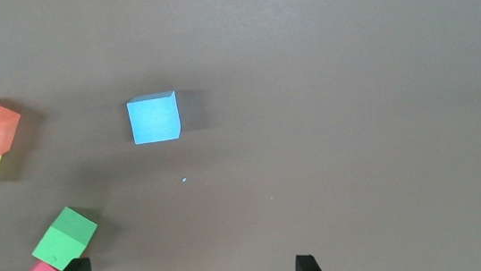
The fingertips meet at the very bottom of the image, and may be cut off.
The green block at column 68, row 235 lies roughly 41.1 cm from the fingertips.
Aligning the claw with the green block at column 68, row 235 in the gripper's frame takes 20.5 cm to the left and 12.6 cm down.
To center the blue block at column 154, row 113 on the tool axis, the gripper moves 7.0 cm to the left and 5.5 cm up.
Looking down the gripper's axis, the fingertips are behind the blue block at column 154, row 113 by 31.1 cm.
